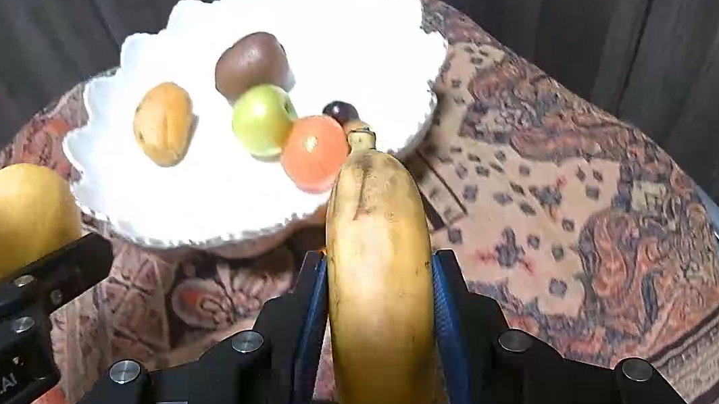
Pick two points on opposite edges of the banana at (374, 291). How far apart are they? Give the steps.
Actual size ≈ 2.6 cm
Endpoints: (328, 294), (431, 289)
Size in the image = √((431 − 328)² + (294 − 289)²) = 103 px
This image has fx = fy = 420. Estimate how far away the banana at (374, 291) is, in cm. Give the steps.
Distance from the camera = focal length × actual size ÷ size in the image = 420 × 2.6 ÷ 103 = 10.6 cm
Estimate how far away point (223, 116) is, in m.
0.330
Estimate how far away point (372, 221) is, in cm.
10.7
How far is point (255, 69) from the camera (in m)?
0.303
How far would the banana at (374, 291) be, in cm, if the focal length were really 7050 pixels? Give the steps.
Distance from the camera = focal length × actual size ÷ size in the image = 7050 × 2.6 ÷ 103 = 178.0 cm
